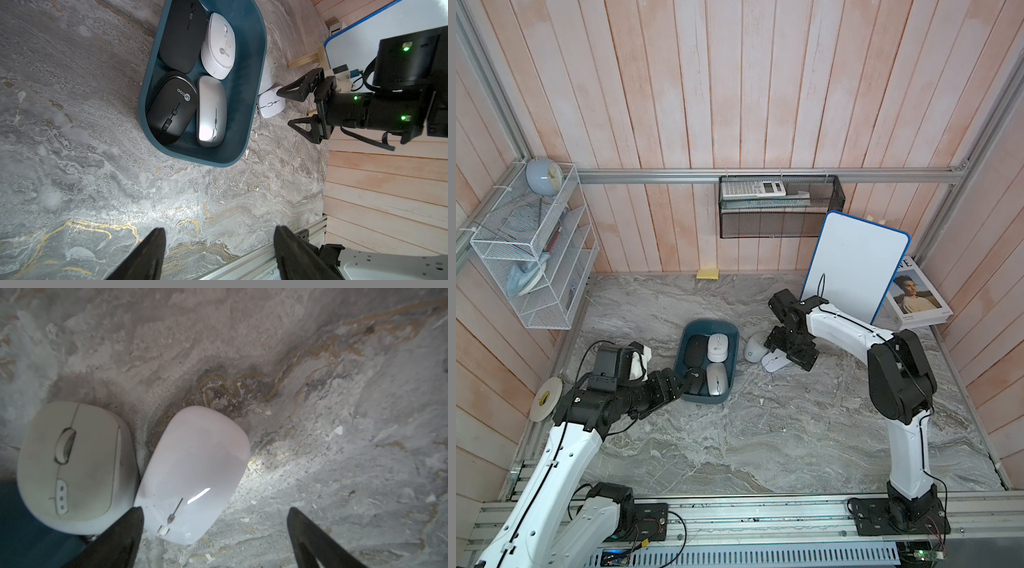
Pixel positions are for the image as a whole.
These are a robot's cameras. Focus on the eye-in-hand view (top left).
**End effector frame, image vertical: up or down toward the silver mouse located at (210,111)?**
up

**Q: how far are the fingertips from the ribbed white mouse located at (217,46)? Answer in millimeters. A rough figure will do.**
239 mm

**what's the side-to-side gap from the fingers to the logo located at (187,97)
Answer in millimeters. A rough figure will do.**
44 mm left

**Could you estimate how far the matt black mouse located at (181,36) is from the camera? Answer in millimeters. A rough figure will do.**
214 mm

